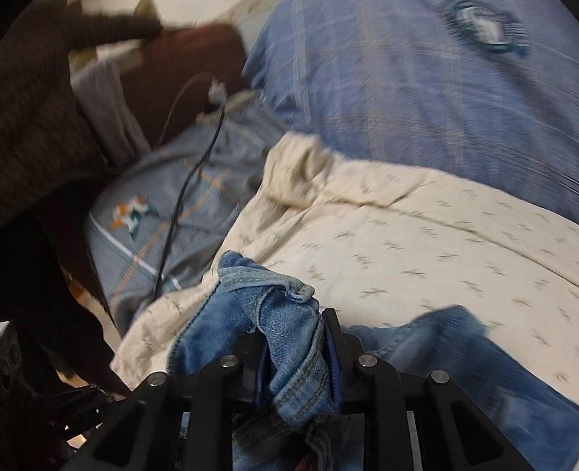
Query: The point at (187, 218) is how far from the camera?
Options: 344 mm | 632 mm | 187 mm
Result: 344 mm
Query: How do the point at (304, 403) and the point at (269, 56) compare, which is closer to the camera?
Options: the point at (269, 56) | the point at (304, 403)
Result: the point at (304, 403)
Query: Camera distance of the point at (260, 385)?
Options: 67 mm | 9 mm | 18 mm | 35 mm
Result: 67 mm
Query: Can you tell how far the point at (370, 131) is from the camera?
Options: 45 mm | 93 mm | 189 mm | 386 mm
Result: 386 mm
Query: What distance is the point at (317, 181) from the camera at?
Options: 199 mm | 374 mm
Result: 374 mm
Query: From the camera, how far is the point at (388, 195)?
Options: 218 mm | 334 mm
Result: 334 mm
